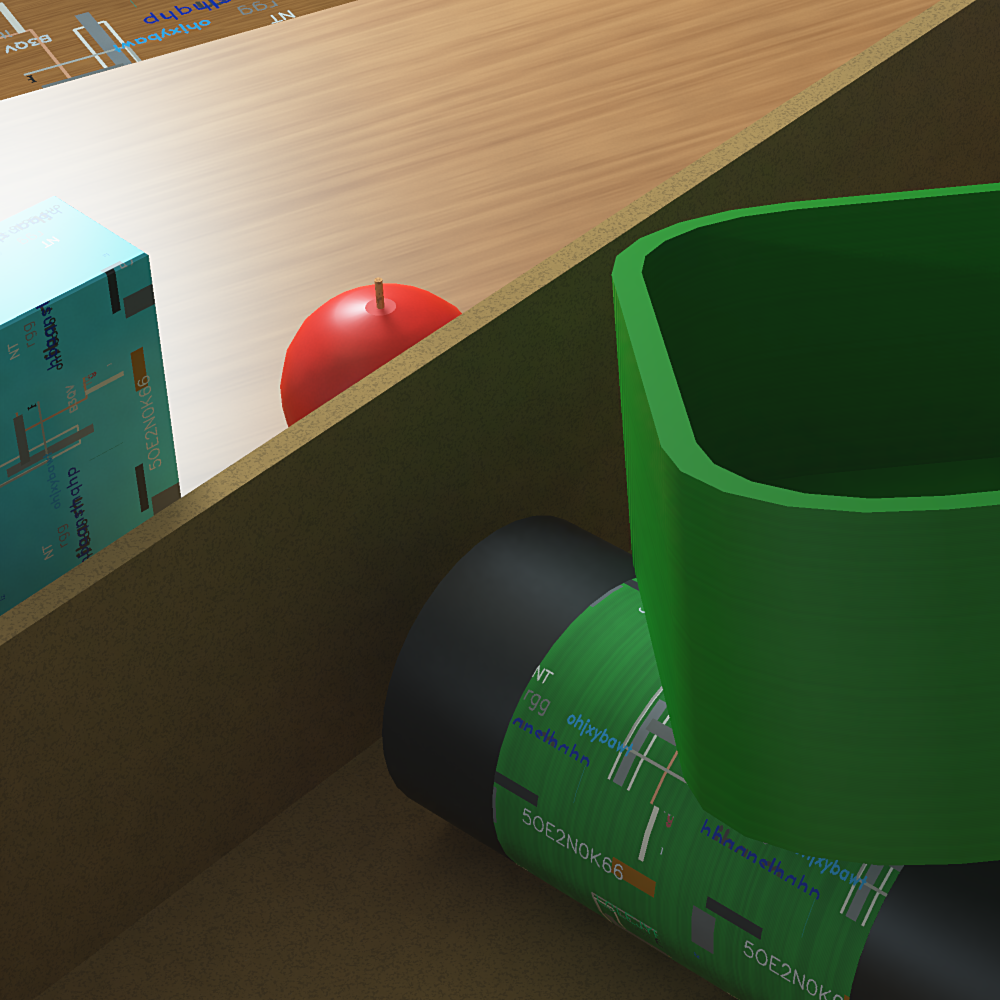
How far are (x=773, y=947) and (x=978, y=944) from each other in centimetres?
5.6

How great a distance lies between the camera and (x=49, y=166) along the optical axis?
1157 mm

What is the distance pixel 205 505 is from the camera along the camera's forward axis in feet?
2.603

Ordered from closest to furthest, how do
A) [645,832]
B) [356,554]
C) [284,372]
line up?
[645,832] < [356,554] < [284,372]

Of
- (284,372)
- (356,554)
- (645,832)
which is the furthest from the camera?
(284,372)

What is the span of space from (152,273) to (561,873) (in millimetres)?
374

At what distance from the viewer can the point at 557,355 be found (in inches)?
34.84

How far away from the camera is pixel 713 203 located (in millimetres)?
915

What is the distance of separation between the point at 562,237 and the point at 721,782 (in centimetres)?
45.8

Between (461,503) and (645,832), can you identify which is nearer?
(645,832)

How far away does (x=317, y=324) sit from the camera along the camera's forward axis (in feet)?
3.170

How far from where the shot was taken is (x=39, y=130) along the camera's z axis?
117.8cm

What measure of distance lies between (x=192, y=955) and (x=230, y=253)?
0.347 m

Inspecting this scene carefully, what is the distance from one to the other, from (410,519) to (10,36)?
230.8 centimetres

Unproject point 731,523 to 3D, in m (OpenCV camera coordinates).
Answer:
(0.048, 0.005, 0.644)

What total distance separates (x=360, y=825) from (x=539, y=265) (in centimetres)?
16.6

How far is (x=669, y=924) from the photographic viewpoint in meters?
0.774

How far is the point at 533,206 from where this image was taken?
112.1cm

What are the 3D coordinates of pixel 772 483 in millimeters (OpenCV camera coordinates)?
(76, -5, 862)

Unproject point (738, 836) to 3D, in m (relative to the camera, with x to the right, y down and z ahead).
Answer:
(0.058, 0.082, 0.753)

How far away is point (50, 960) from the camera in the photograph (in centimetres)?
81.8

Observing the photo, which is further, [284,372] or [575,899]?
[284,372]
